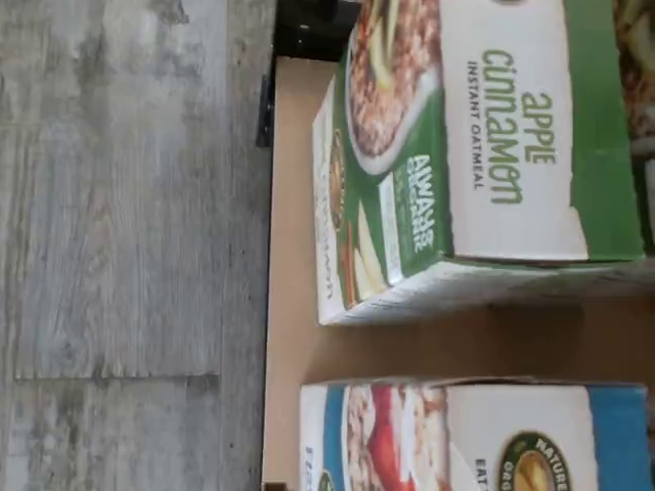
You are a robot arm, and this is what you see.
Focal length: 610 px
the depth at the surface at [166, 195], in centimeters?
around 45.0 cm
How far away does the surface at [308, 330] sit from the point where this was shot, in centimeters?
around 36.6 cm
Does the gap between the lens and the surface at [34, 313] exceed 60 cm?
nope
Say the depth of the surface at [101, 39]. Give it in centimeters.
around 46.8 cm
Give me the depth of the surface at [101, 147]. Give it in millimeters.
around 450 mm
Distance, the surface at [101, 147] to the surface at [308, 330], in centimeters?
around 21.4 cm
